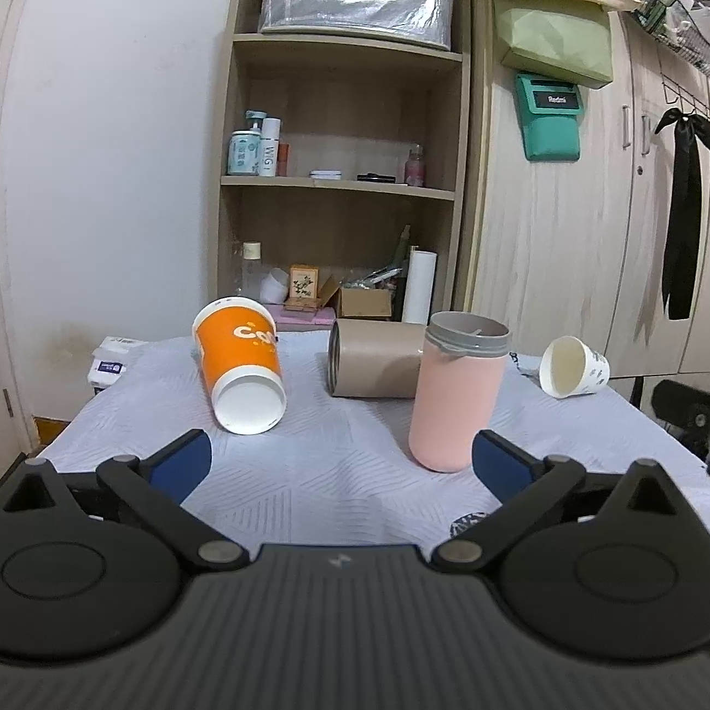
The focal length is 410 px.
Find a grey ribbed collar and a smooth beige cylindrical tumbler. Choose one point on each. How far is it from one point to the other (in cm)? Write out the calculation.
Grey ribbed collar: pixel (467, 344), depth ≈ 25.6 cm
Smooth beige cylindrical tumbler: pixel (374, 359), depth ≈ 37.6 cm
Gap across the image ≈ 5.3 cm
Depth gap = 37.6 − 25.6 = 12.0 cm
Straight-line distance = √(gap across the image² + depth gap²) = √(5.3² + 12.0²) = 13.1 cm
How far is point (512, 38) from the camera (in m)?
0.527
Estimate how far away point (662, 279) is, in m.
0.709
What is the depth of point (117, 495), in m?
0.074
